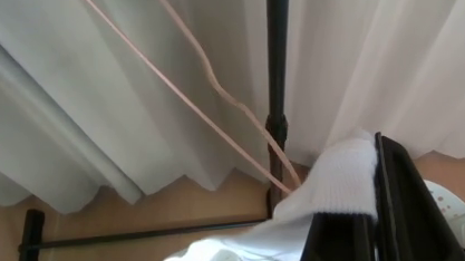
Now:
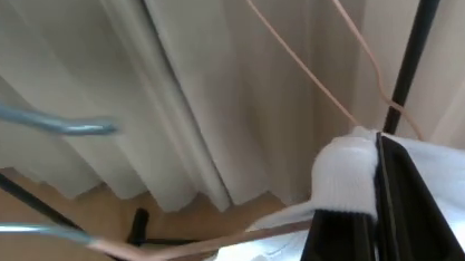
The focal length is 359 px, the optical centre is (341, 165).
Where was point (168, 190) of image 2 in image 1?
[59, 189]
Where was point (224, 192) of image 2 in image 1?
[130, 183]
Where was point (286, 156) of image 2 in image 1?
[190, 138]
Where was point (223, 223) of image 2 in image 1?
[136, 215]
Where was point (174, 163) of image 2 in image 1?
[59, 159]
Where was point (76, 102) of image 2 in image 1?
out of view
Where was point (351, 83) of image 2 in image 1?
[243, 53]
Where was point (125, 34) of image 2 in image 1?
out of view
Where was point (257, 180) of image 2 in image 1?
[165, 165]
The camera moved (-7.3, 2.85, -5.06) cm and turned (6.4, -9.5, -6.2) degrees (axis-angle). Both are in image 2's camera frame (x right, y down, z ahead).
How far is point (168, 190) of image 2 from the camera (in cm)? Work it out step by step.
Same point in image 1: (59, 189)
Lens distortion: too large to triangulate
Estimated depth ≈ 120.8 cm
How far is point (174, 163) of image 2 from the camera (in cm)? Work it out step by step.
Same point in image 1: (59, 159)
Lens distortion: too large to triangulate
Estimated depth ≈ 111.4 cm
